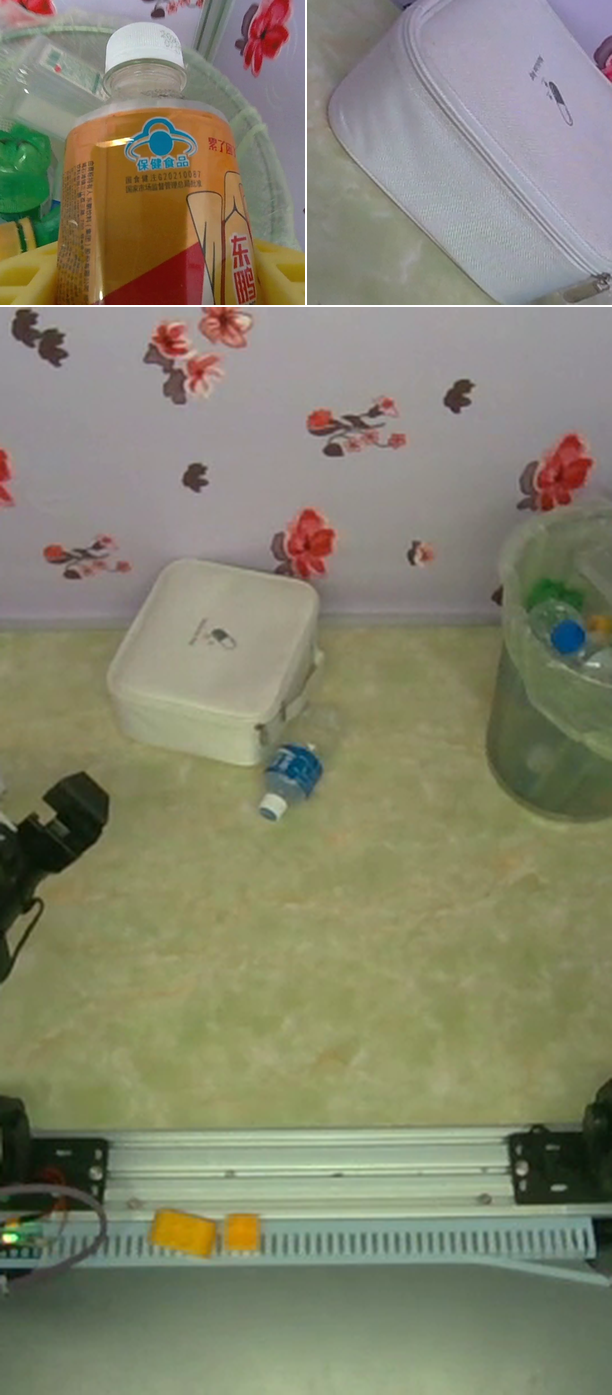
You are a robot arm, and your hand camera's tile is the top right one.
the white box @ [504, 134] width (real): 8 inches
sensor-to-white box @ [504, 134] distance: 12 inches
